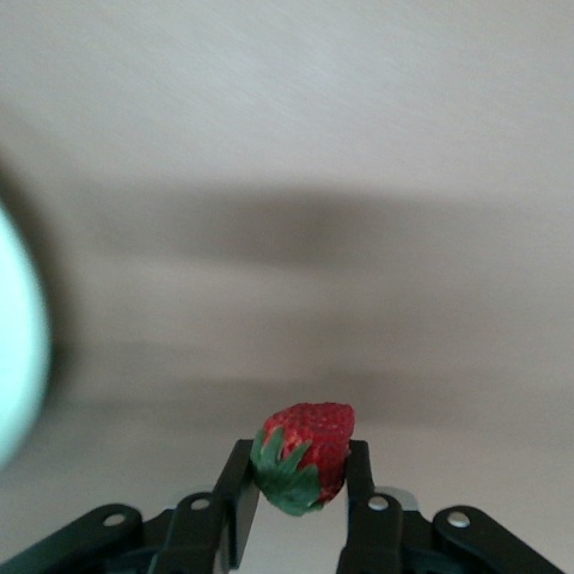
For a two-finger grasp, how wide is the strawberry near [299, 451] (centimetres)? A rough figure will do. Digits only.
3

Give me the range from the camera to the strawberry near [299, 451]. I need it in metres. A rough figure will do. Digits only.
0.13

